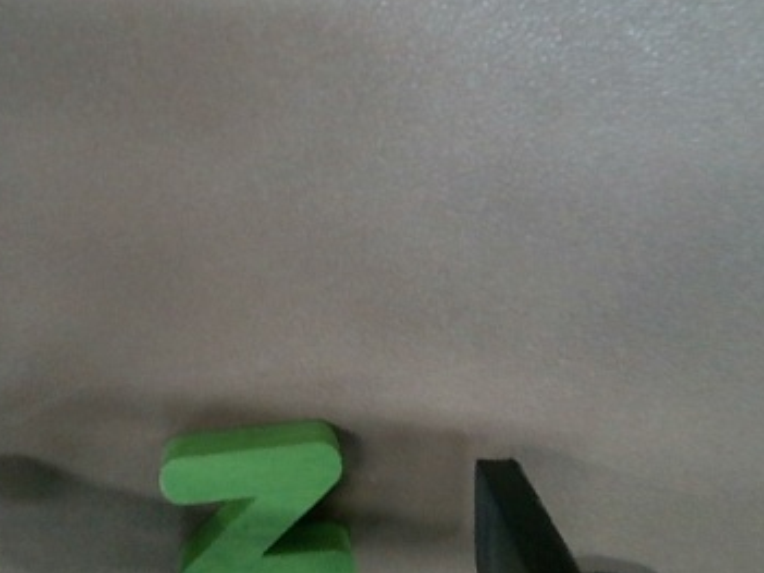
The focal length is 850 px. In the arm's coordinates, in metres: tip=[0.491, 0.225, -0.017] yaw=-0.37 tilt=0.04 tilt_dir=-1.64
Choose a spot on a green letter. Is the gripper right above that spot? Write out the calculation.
Green letter: pixel (255, 515)
Where the gripper would land: (230, 478)
Error right in the image ≈ 0.005 m
Error up in the image ≈ 0.004 m
Image right, in the arm's axes = (cos(yaw), sin(yaw)) = (cos(-0.37), sin(-0.37)) = (0.932, -0.362)
Image up, in the arm's axes = (-sin(yaw), cos(yaw)) = (0.362, 0.932)
Move = error right × image right + error up × image up = 0.005 × (0.932, -0.362) + 0.004 × (0.362, 0.932) = (0.006, 0.002) m
Target = tip + move = (0.491, 0.225) + (0.006, 0.002) = (0.497, 0.227) m
Distance to move = √(0.006² + 0.002²) = 0.006 m
Lined up (within 0.02 m)? 0.006 < 0.02, so yes
